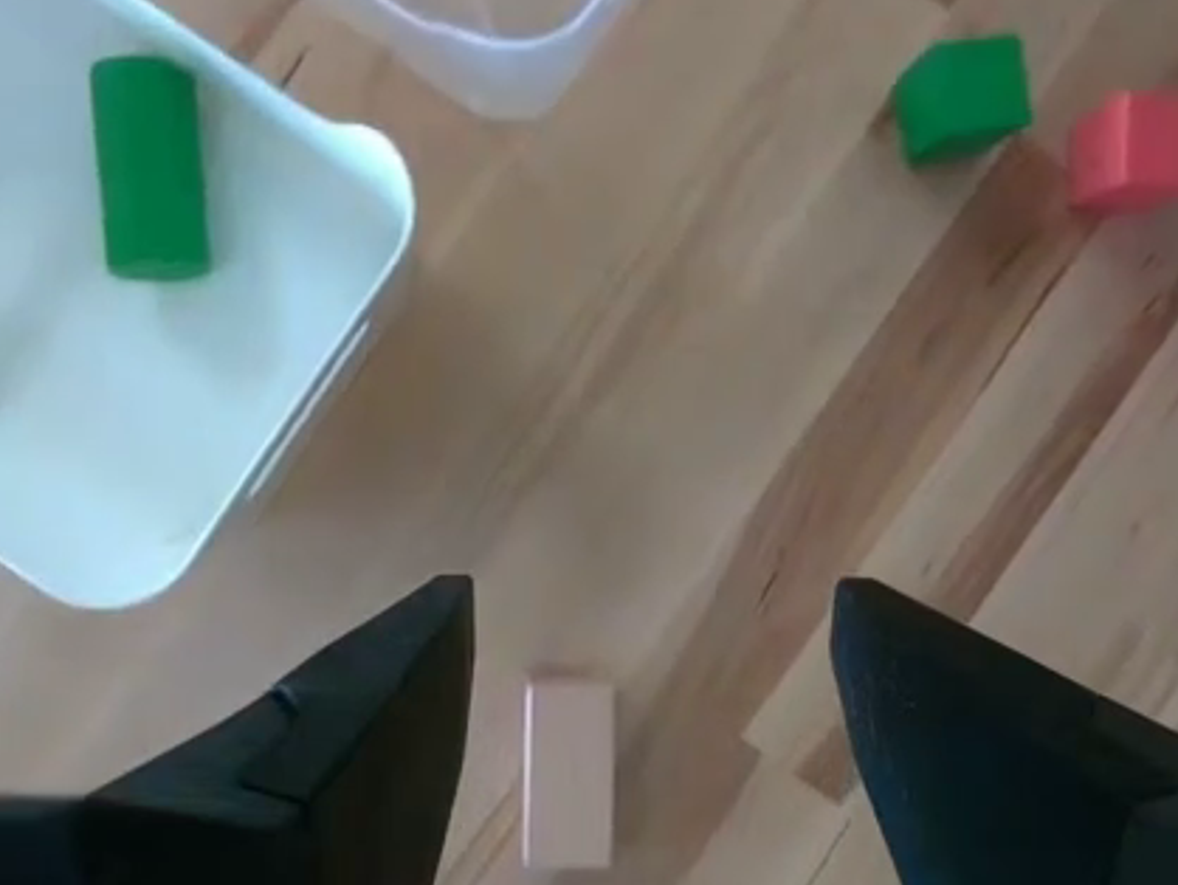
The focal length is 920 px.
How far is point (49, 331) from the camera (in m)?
0.294
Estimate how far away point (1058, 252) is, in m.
0.323
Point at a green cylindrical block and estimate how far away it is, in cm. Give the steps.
Location: (145, 91)
Opposite edges: (140, 58), (160, 280)
Span in pixels = sqrt((160 - 140)**2 + (280 - 58)**2) = 223 px
Actual span ~ 6.5 cm
Distance = focal length * actual span / span in pixels = 920 * 6.5 / 223 = 26.8 cm
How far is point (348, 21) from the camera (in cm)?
30.3
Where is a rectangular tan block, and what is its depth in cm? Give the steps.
Location: (565, 700)
Opposite edges: (567, 680), (567, 866)
Span in pixels = 866 - 680 = 186 px
Actual span ~ 6.2 cm
Distance = focal length * actual span / span in pixels = 920 * 6.2 / 186 = 30.7 cm
